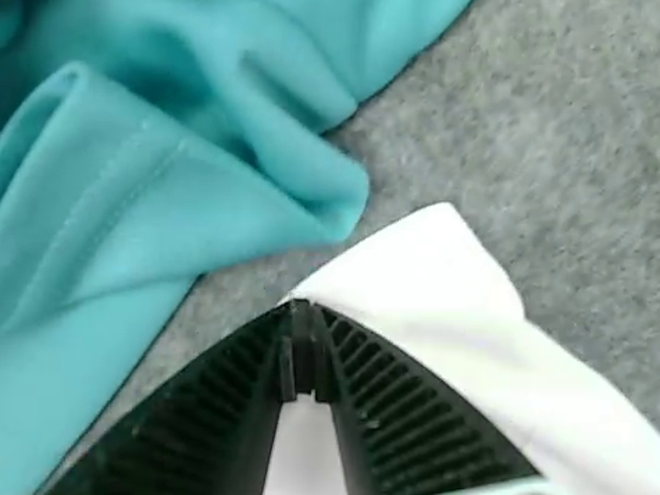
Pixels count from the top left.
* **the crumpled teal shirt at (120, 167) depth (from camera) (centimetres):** 9.7
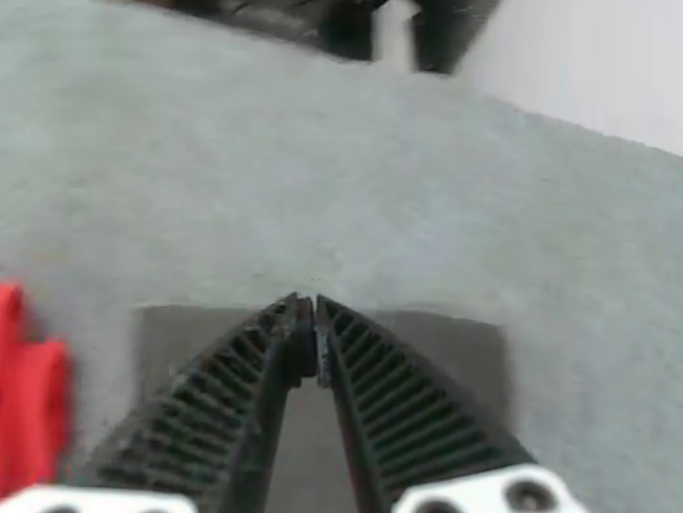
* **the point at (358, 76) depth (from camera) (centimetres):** 38.0
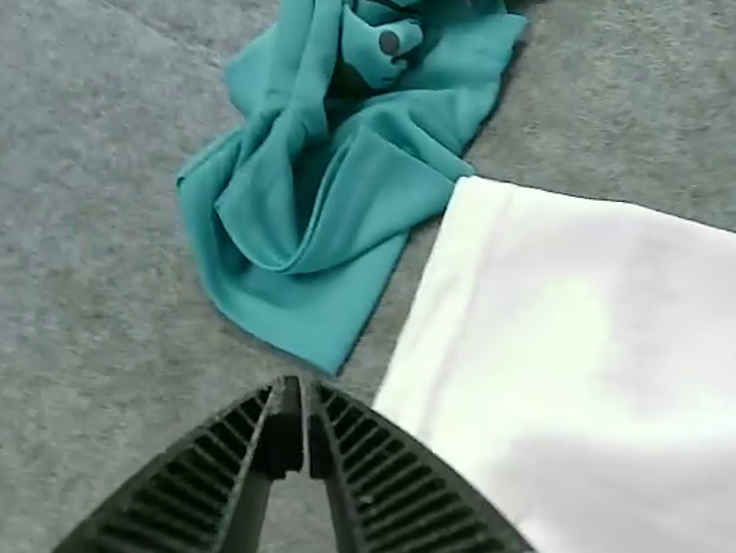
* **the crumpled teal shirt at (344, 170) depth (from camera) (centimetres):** 24.6
